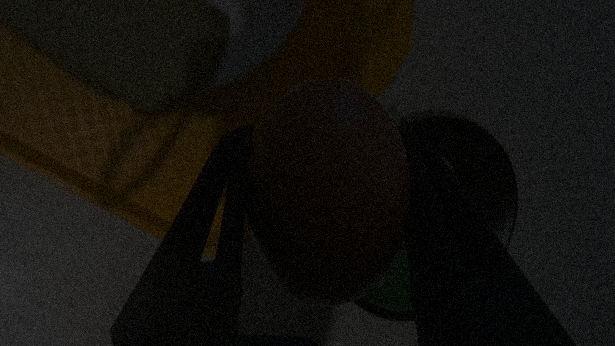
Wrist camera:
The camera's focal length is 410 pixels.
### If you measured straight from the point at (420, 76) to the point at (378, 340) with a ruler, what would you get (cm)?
About 27.1 cm.

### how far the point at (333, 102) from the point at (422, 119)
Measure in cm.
About 28.4 cm.

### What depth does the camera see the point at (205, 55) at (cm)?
About 27.3 cm.

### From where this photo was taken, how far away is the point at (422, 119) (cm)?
About 36.3 cm.

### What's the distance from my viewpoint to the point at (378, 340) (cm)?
About 43.9 cm.

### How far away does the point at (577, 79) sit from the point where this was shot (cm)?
About 42.8 cm.

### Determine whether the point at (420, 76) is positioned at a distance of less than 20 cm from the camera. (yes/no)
No.

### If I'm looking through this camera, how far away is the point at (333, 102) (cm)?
About 9.7 cm.

